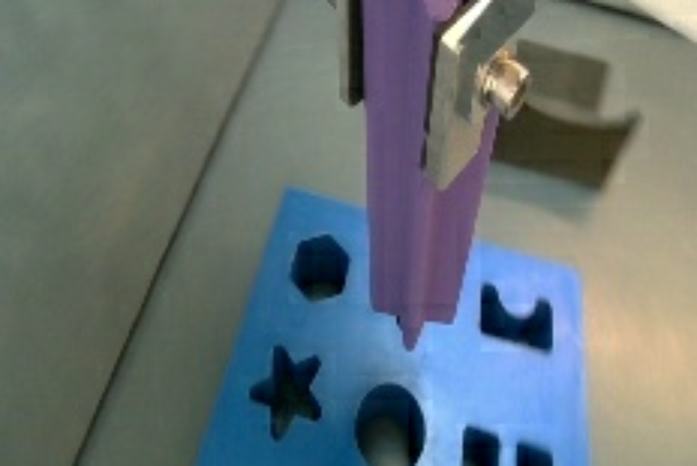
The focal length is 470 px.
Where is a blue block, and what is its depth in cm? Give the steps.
Location: (491, 416)
Edge pixels: (223, 392), (584, 392)
Size in the image = 584 - 223 = 361 px
Actual size: about 23.3 cm
Depth = focal length * actual size / size in the image = 470 * 23.3 / 361 = 30.3 cm
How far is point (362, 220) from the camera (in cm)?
35.8
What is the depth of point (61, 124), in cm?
33.4
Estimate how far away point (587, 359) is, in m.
0.375
